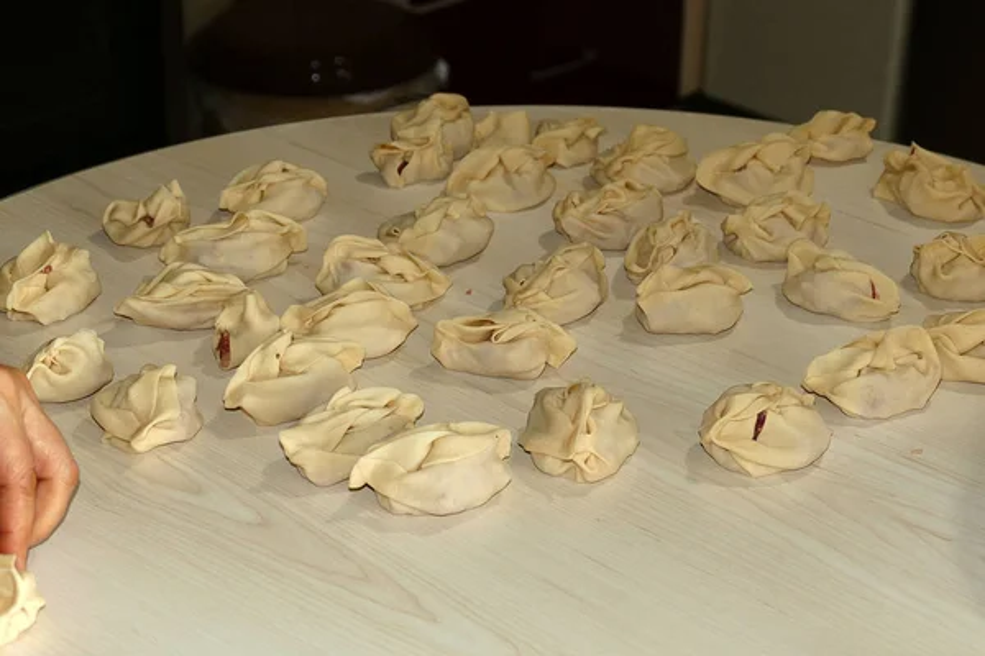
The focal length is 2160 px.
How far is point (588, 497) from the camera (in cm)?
122.6
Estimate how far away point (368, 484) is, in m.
1.218
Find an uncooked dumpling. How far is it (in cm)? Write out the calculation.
Location: (437, 468)
Endpoints: (350, 482), (508, 456)
Size in the image = √((508 - 350)² + (482 - 456)²) = 160 px
True size ≈ 9.0 cm
Depth = focal length × true size / size in the image = 2160 × 9.0 / 160 = 121.5 cm
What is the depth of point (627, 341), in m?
1.372
